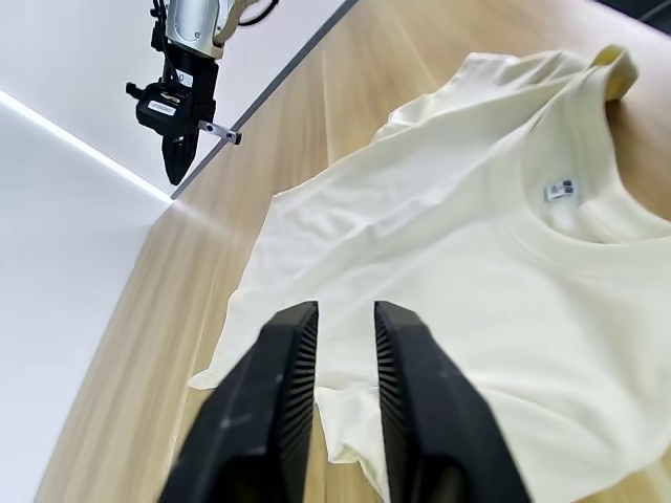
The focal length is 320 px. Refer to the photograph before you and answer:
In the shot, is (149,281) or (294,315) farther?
(149,281)

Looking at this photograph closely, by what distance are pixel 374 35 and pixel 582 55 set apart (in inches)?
15.28

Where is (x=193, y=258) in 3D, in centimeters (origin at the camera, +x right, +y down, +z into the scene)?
(-28.3, -3.1, 61.1)

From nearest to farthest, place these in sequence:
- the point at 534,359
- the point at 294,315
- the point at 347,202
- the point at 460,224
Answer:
the point at 294,315 < the point at 534,359 < the point at 460,224 < the point at 347,202

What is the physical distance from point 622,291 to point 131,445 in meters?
0.551

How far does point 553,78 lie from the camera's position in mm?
243

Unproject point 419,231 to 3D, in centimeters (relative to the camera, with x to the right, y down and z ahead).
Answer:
(6.6, -3.6, 26.5)

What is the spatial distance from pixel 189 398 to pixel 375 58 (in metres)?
0.545

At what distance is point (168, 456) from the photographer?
36.1cm

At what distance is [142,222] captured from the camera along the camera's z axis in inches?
36.47

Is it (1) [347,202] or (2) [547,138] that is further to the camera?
(1) [347,202]

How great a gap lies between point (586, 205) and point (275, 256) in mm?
325

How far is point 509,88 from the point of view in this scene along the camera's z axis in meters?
0.270

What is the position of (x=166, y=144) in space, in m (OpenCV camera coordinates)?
(-0.179, -0.134, 0.327)

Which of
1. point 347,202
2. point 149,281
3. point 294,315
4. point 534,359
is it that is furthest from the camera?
point 149,281

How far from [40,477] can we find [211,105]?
720 millimetres

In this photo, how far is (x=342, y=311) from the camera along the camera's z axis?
290mm

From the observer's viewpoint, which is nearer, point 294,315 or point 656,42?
point 294,315

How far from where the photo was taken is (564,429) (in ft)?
0.494

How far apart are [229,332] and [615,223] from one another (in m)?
0.384

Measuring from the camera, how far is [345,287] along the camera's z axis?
30.3 centimetres

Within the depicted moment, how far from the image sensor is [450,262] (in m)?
0.237

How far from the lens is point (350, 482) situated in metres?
0.208
